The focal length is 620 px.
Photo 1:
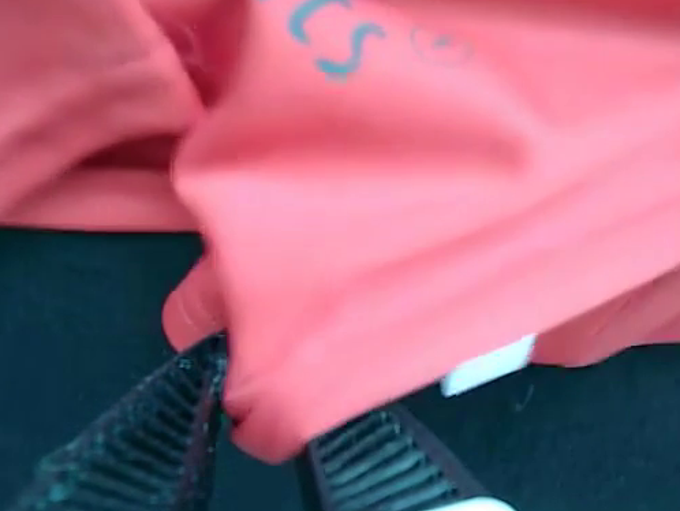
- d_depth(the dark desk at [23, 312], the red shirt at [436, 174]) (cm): 3.3
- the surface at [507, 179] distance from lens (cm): 13.1
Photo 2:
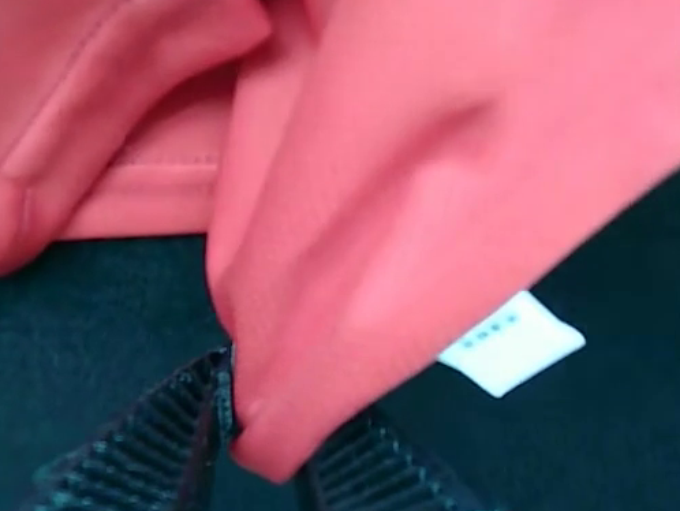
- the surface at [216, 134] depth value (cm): 13.5
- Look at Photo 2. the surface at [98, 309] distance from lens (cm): 14.8
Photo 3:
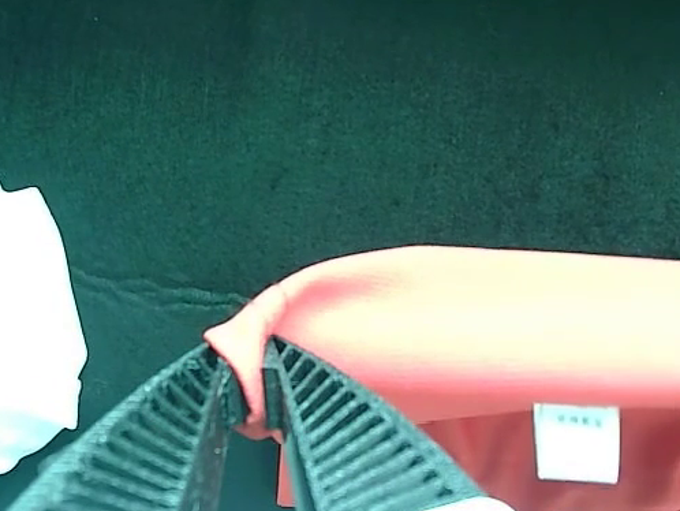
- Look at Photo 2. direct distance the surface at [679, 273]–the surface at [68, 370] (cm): 15.0
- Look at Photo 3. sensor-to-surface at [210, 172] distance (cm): 32.7
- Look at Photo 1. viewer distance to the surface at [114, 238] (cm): 16.0
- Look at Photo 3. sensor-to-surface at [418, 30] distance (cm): 33.5
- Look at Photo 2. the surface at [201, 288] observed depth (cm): 14.7
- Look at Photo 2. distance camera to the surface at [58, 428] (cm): 16.1
